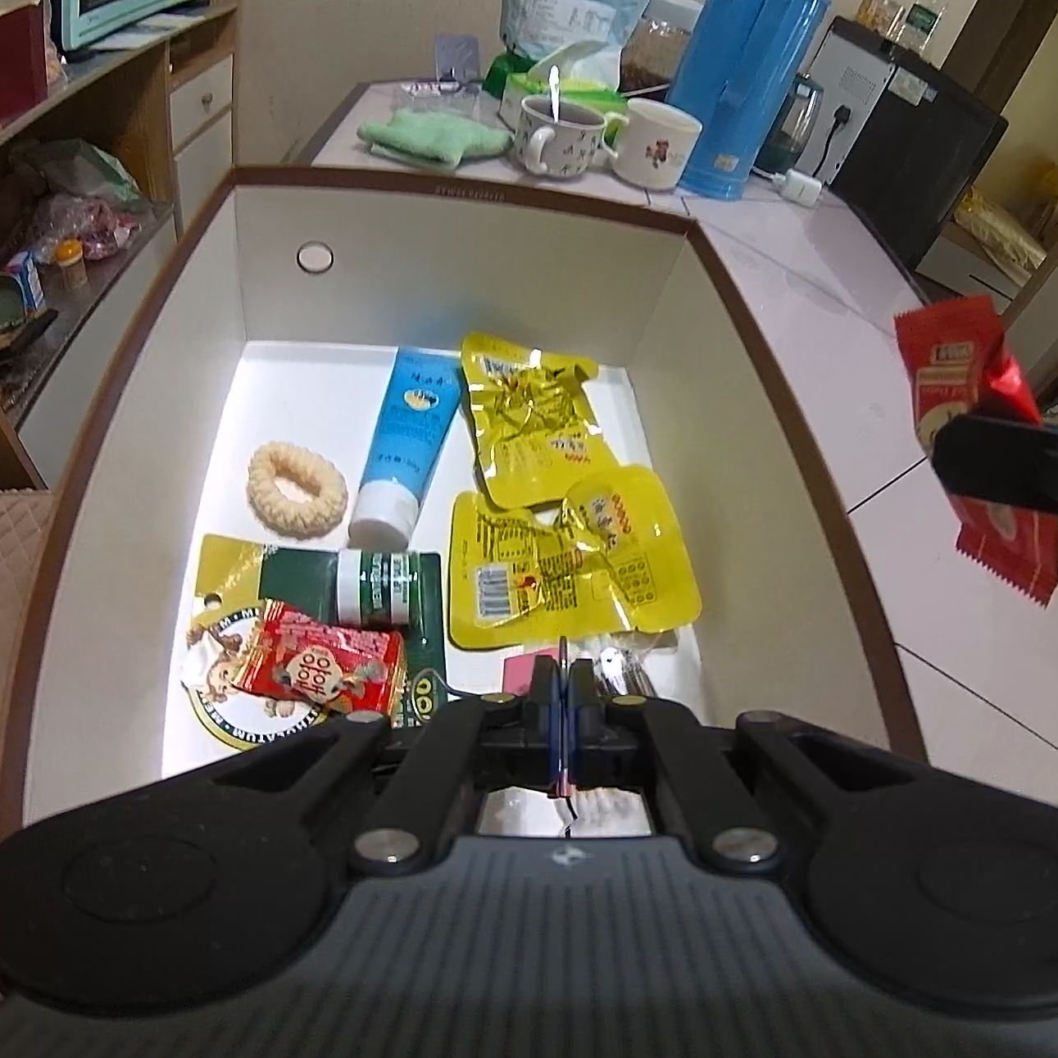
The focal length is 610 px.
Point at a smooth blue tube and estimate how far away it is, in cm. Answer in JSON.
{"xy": [424, 386], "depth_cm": 31.7}
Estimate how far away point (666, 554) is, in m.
0.270
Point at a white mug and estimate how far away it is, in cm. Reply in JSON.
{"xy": [657, 138], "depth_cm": 51.6}
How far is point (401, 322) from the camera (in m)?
0.324
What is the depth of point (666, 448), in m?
0.325
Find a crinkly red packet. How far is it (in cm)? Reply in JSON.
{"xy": [962, 368], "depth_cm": 11.8}
